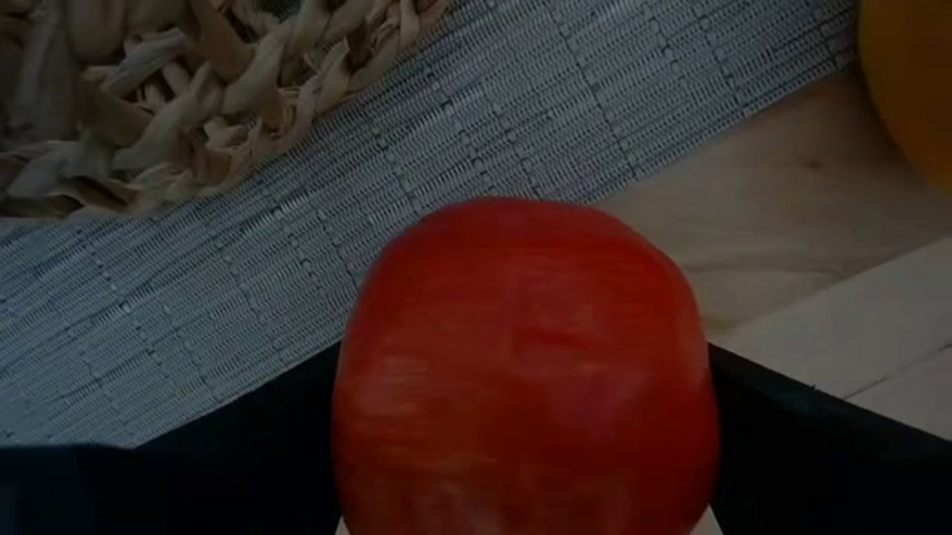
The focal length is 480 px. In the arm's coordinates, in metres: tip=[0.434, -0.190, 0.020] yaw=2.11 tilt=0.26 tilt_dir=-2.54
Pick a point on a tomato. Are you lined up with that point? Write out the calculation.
Tomato: at (527, 410)
Where the gripper would land: (524, 356)
Error right in the picture ~ -0.002 m
Error up in the picture ~ 0.002 m
Picture right, in the arm's axes = (cos(yaw), sin(yaw)) = (cos(2.11), sin(2.11)) = (-0.513, 0.858)
Picture up, in the arm's axes = (-sin(yaw), cos(yaw)) = (-0.858, -0.513)
Move = error right * picture right + error up * picture up = -0.002 * (-0.513, 0.858) + 0.002 * (-0.858, -0.513) = (-0.001, -0.003) m
New position = tip + move = (0.434, -0.190) + (-0.001, -0.003) = (0.433, -0.193) m
Length of the move = sqrt((-0.001)**2 + (-0.003)**2) = 0.003 m
Lined up (within 0.02 m)? 0.003 < 0.02, so yes
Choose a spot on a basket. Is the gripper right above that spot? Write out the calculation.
Basket: at (164, 91)
Where the gripper would land: (524, 356)
Error right in the picture ~ -0.058 m
Error up in the picture ~ 0.051 m
Picture right, in the arm's axes = (cos(yaw), sin(yaw)) = (cos(2.11), sin(2.11)) = (-0.513, 0.858)
Picture up, in the arm's axes = (-sin(yaw), cos(yaw)) = (-0.858, -0.513)
Move = error right * picture right + error up * picture up = -0.058 * (-0.513, 0.858) + 0.051 * (-0.858, -0.513) = (-0.014, -0.076) m
New position = tip + move = (0.434, -0.190) + (-0.014, -0.076) = (0.420, -0.266) m
Length of the move = sqrt((-0.014)**2 + (-0.076)**2) = 0.077 m
Lined up (within 0.02 m)? 0.077 >= 0.02, so no
